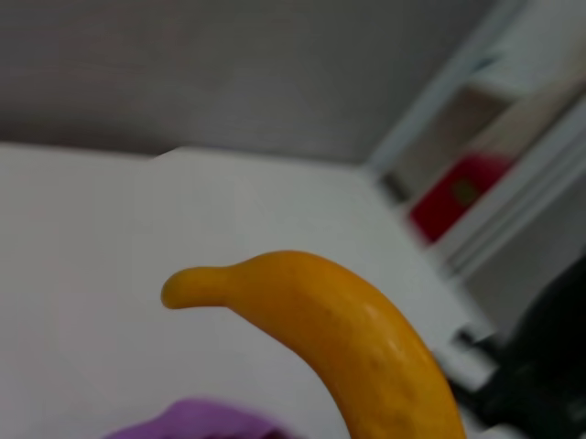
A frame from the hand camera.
Pixel (62, 293) or pixel (446, 314): which one is nearer the camera?
Answer:
pixel (62, 293)
Give me the depth of pixel (495, 224). Answer in cm. Leave out the unit.
Answer:
157.0
What's the depth of pixel (143, 326) in this frame? Answer in cm. Leave out the unit.
Answer:
45.5
